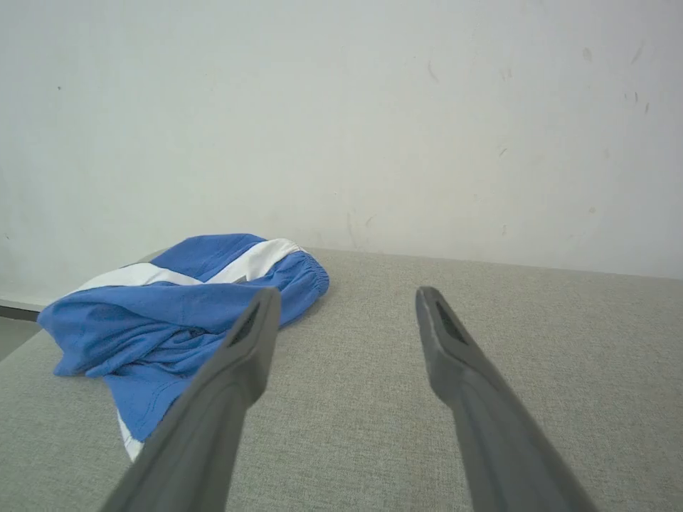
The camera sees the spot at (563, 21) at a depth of 42.3 cm.
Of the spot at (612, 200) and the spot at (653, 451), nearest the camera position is the spot at (653, 451).
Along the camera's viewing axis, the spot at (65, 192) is 75.0 cm out.
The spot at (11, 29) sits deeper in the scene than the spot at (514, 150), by 8.2 cm.
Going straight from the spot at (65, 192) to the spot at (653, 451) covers 98.2 cm.
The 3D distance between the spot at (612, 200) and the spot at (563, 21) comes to 27.1 cm.
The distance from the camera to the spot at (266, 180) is 63.4 cm.
